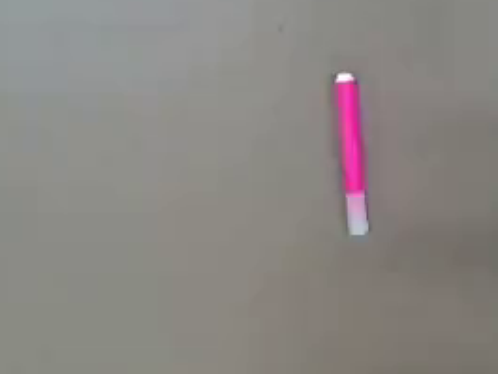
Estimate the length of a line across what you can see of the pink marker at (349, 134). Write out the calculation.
Actual span ~ 13.3 cm
Opposite edges: (345, 73), (357, 234)
Apparent span = sqrt((357 - 345)**2 + (234 - 73)**2) = 161 px
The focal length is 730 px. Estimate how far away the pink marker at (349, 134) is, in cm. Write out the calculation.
Depth = focal length * actual span / apparent span = 730 * 13.3 / 161 = 60.3 cm
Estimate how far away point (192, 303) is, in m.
0.63
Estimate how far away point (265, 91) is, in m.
0.59
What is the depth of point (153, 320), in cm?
63.2
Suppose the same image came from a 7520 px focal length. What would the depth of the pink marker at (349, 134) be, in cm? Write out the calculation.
Depth = focal length * actual span / apparent span = 7520 * 13.3 / 161 = 621.2 cm
